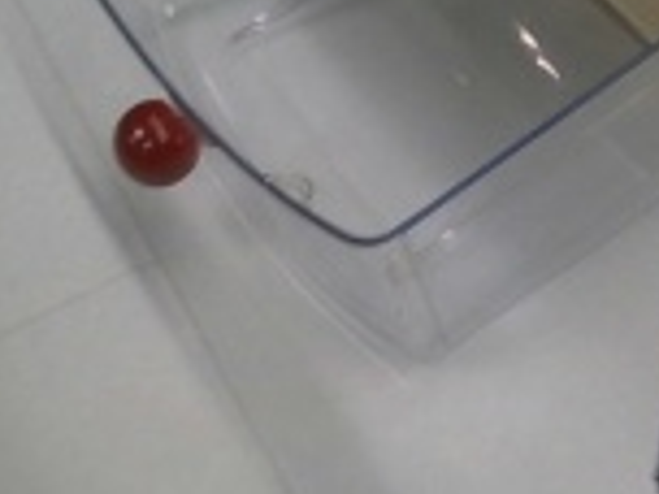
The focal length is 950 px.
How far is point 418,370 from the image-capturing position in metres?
0.19

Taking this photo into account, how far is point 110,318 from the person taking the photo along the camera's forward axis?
0.20m

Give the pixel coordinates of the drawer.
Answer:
(431,184)

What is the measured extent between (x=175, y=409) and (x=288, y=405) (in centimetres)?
2.2

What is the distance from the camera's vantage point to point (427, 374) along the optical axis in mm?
186

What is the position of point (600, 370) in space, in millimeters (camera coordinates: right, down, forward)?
(51, 24, 186)

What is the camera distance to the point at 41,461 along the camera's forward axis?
17.8 cm

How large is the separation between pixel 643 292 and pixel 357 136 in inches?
2.72

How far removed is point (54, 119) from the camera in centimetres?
22.4

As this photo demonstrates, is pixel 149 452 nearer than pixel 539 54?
Yes

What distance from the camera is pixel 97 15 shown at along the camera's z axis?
242 mm

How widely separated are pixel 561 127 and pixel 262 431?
0.267 ft

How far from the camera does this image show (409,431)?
180mm

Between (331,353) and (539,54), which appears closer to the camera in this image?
(331,353)

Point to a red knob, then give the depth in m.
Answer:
[158, 145], 0.179 m

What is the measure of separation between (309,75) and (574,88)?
0.197 ft

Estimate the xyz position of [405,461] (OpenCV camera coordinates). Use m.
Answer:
(0.014, 0.040, 0.176)

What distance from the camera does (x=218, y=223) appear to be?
20.6cm
